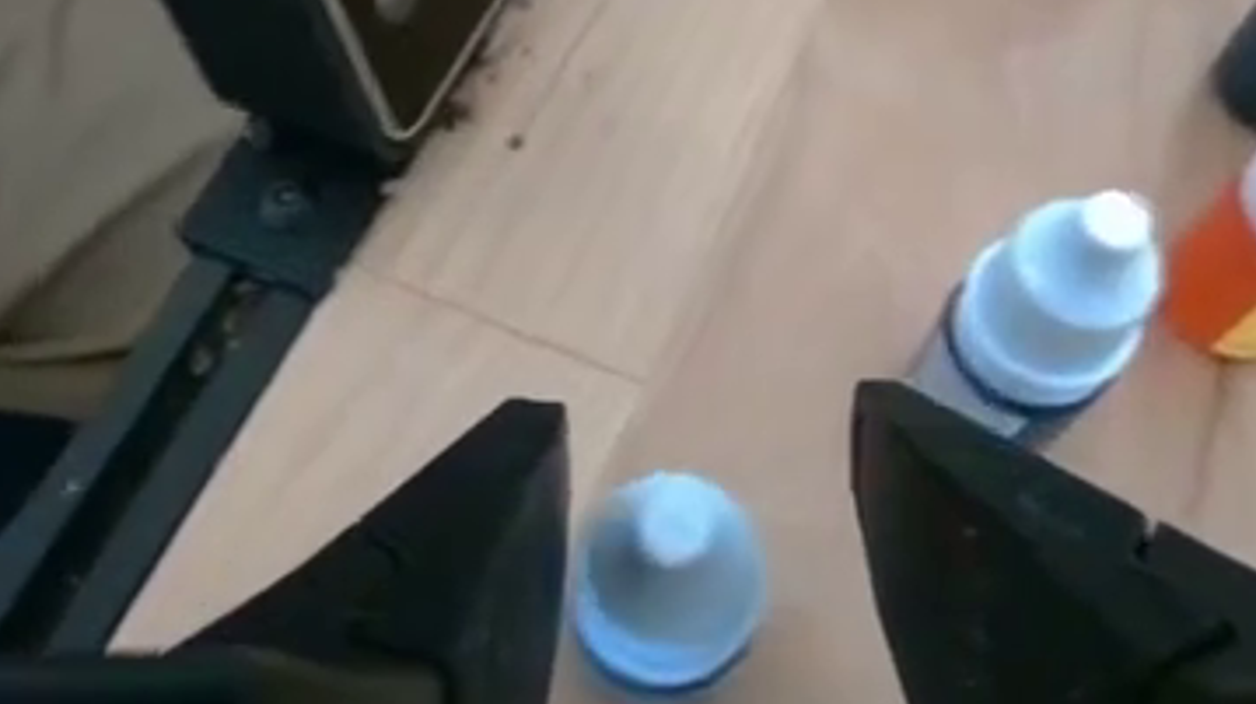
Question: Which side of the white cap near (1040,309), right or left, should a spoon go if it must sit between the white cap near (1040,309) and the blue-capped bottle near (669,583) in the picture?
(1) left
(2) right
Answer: (1)

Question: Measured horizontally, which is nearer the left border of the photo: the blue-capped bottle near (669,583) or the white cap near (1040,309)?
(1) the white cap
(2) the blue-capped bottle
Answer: (2)

